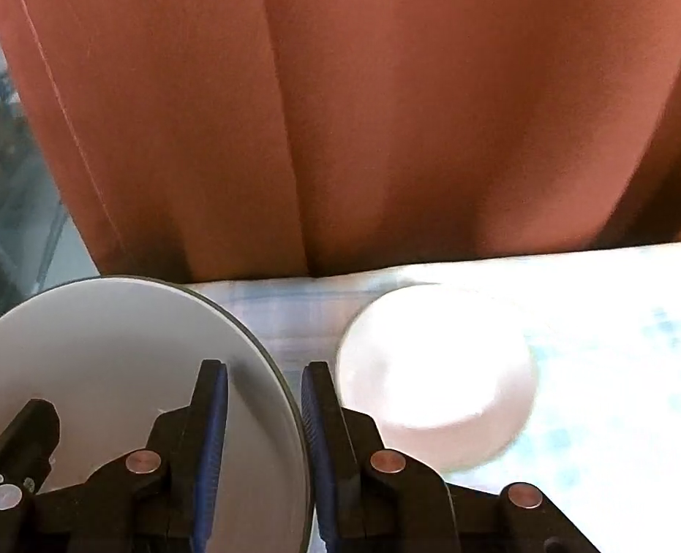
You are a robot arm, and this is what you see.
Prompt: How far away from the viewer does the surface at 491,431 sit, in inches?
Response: Its depth is about 9.4 inches.

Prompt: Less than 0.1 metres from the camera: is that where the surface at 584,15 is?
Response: nope

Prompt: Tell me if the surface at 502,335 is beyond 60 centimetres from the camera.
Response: nope

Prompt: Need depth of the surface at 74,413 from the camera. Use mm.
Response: Approximately 128 millimetres.

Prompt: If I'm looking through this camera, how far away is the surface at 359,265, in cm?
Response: Around 38.1 centimetres.

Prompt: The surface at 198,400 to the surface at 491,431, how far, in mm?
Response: They're about 194 millimetres apart.

